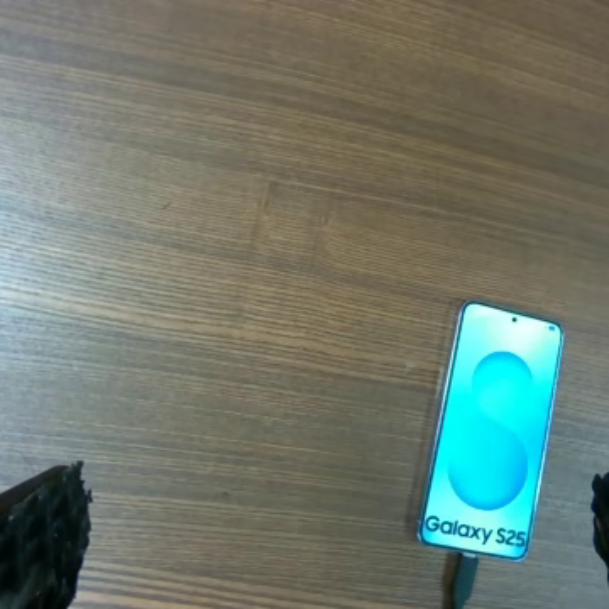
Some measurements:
longest side of the phone (millimeters): 145
estimated depth of the phone (millimeters): 322
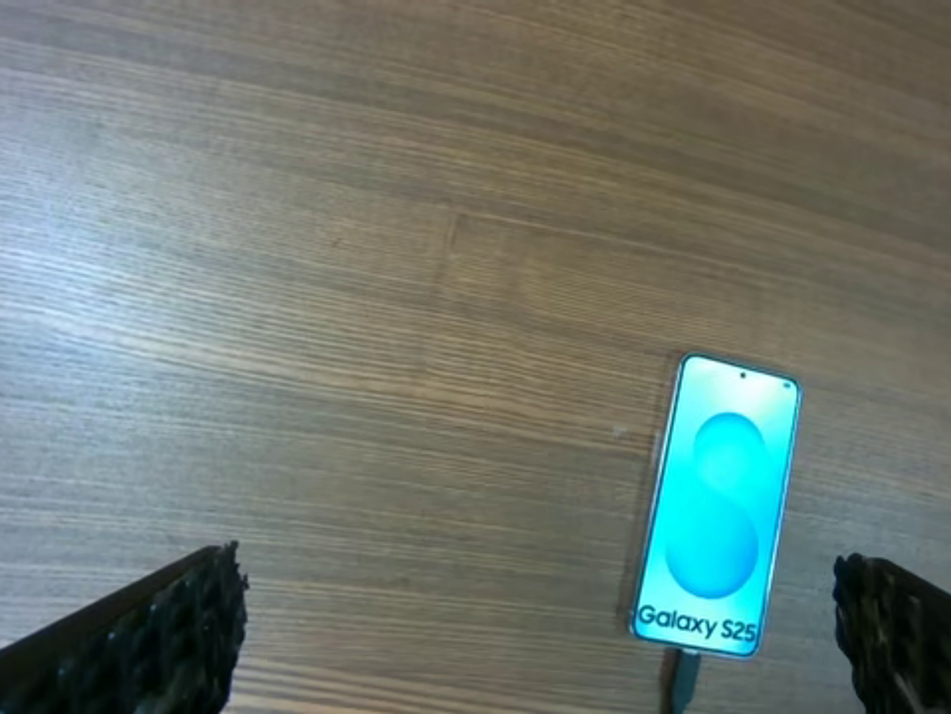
estimated depth of the phone (millimeters): 323
